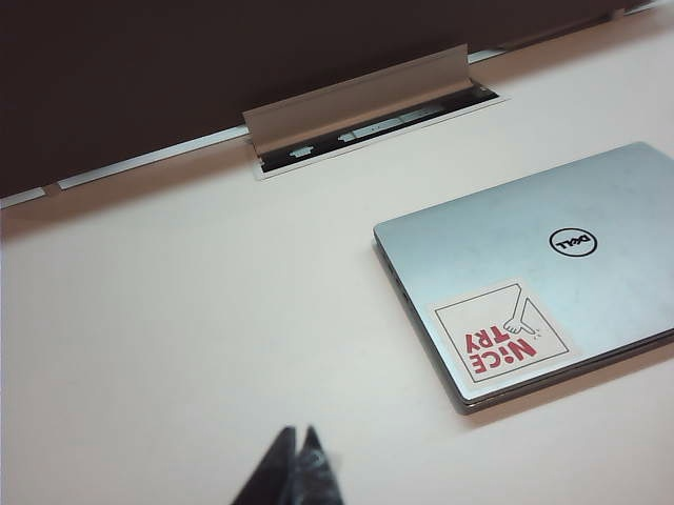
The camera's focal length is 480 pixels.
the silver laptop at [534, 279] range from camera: 41.9 cm
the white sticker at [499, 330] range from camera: 38.6 cm
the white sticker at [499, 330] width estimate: 8.7 cm
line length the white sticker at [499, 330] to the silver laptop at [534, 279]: 6.6 cm
